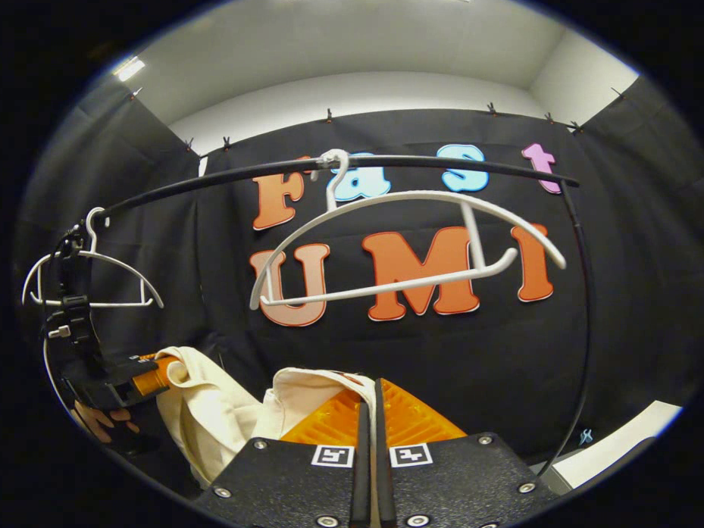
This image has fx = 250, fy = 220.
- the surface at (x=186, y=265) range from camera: 85.0 cm
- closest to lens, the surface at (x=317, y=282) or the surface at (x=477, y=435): the surface at (x=477, y=435)
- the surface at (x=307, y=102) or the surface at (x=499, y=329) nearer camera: the surface at (x=499, y=329)
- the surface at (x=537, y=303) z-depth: 69.5 cm
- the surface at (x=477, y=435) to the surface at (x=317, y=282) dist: 82.6 cm
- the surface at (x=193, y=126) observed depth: 110.6 cm
